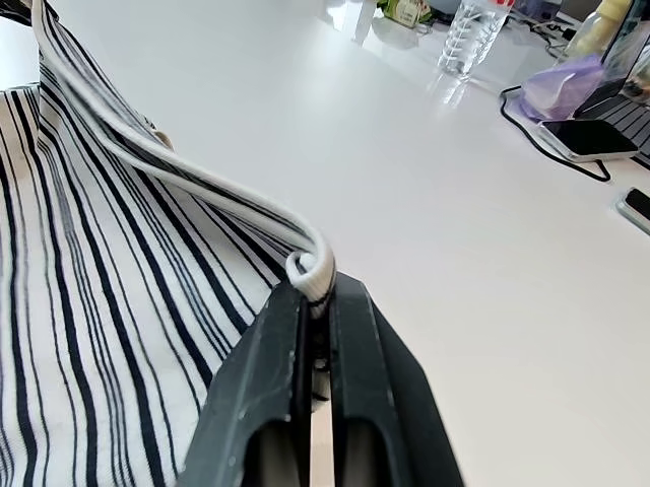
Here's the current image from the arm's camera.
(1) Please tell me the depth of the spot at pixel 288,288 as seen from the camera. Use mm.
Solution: 77 mm
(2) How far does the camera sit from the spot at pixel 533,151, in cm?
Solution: 43.9 cm
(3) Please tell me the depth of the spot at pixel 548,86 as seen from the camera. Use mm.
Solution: 476 mm
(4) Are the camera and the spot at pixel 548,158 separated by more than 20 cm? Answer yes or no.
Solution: yes
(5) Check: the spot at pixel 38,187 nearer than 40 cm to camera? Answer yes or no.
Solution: yes
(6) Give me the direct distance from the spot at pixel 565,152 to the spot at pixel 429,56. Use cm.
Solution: 31.7 cm
